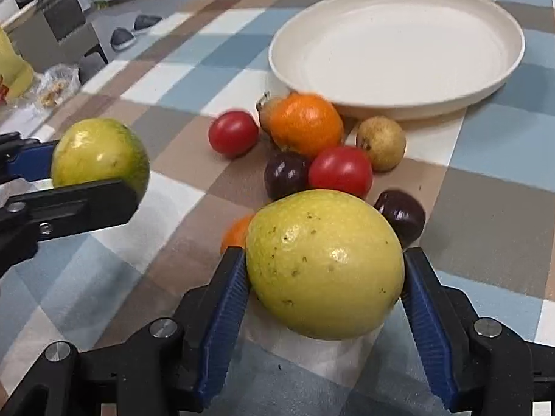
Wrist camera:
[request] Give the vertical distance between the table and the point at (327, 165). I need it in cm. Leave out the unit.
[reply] 2.8
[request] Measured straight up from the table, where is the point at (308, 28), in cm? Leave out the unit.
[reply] 1.5
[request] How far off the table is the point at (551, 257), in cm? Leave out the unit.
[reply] 0.0
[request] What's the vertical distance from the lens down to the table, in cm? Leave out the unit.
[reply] 15.6
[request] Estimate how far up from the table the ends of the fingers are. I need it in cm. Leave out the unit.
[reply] 3.9
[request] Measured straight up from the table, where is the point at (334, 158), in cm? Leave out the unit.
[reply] 3.0
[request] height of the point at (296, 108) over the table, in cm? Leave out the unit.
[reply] 3.9
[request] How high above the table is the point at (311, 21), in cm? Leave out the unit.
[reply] 1.9
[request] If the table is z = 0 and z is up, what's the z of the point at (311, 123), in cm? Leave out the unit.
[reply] 3.3
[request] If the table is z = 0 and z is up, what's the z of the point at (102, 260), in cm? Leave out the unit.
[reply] 0.0
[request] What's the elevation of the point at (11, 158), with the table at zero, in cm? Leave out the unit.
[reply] 8.8
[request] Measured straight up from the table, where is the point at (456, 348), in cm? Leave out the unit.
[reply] 7.2
